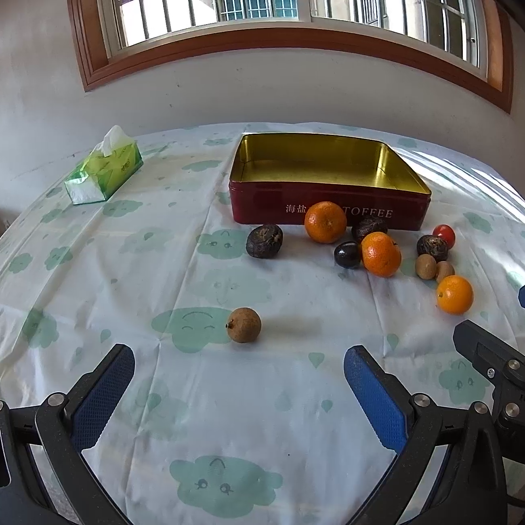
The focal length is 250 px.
Operator: Which one could be packed into the other's tight-fitting case, the brown fruit at (242,325) or the green tissue pack at (115,159)?
Robot: The brown fruit.
Operator: Suppose the photo is turned upside down. Does the green tissue pack at (115,159) end up nearer the bottom than the brown fruit at (242,325)?
Robot: Yes.
Operator: If a lidar swept both from the same distance, which of the green tissue pack at (115,159) or the brown fruit at (242,325) would it hit with fewer beams?
Robot: The brown fruit.
Operator: If the brown fruit at (242,325)'s image x-coordinate (increasing rightward) were mistakenly reported using the green tissue pack at (115,159)'s, would the value be too large or too small?
Robot: Too small.
Operator: Suppose a depth-based mist overlay is applied to the picture. Which of the green tissue pack at (115,159) or the brown fruit at (242,325) would be hidden less by the mist?
Robot: The brown fruit.
